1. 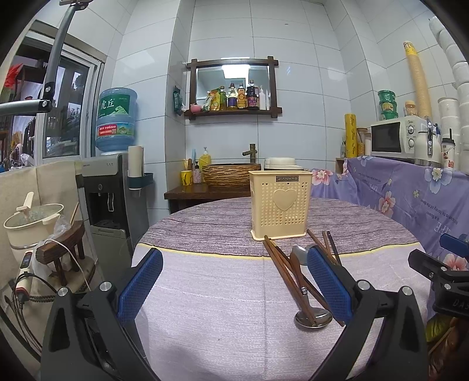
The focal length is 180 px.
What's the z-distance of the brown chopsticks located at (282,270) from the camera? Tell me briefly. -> About 0.281 meters from the camera.
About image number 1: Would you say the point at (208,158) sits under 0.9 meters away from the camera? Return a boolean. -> false
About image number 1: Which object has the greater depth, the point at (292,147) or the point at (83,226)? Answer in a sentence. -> I think the point at (292,147).
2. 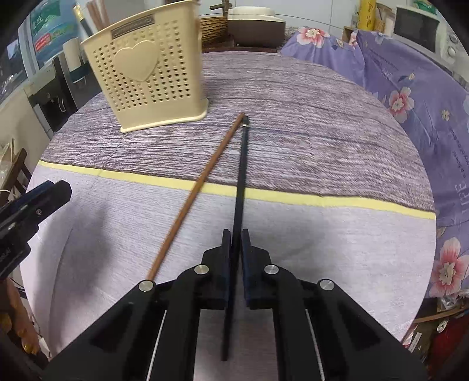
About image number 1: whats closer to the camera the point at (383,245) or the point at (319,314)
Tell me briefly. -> Looks like the point at (319,314).
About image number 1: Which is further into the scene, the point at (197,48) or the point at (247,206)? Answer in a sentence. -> The point at (197,48) is deeper.
